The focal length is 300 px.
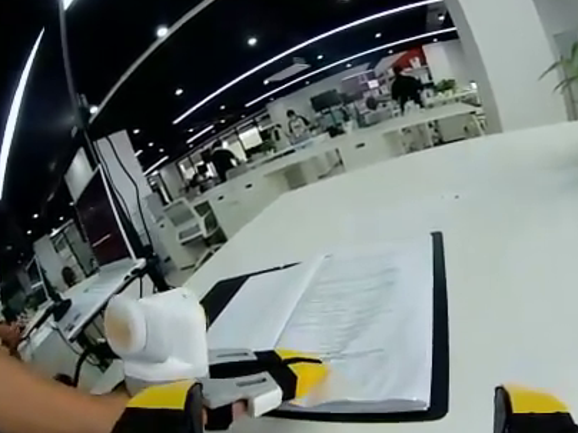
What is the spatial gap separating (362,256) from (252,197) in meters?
2.484

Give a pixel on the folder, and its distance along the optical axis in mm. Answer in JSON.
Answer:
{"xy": [359, 317], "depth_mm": 315}

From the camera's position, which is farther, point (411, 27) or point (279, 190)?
point (411, 27)

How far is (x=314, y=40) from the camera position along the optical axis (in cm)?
469.0

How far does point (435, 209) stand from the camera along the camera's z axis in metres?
0.520

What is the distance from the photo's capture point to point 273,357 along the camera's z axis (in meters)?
0.260

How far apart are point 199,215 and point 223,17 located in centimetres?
260.9

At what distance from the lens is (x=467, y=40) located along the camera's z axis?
2.161 meters

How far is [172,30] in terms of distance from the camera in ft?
8.480

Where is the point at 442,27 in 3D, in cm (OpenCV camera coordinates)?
(300.7, -425.6, 497.8)

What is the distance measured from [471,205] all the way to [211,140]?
600.0 cm

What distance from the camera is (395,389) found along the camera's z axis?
202 mm

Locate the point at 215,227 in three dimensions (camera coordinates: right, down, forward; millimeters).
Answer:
(-854, 115, 3425)

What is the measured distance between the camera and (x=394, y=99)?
4187 mm

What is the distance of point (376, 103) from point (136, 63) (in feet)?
11.083

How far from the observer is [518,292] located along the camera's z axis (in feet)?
0.784

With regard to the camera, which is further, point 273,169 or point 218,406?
point 273,169

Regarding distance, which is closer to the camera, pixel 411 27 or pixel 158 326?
pixel 158 326
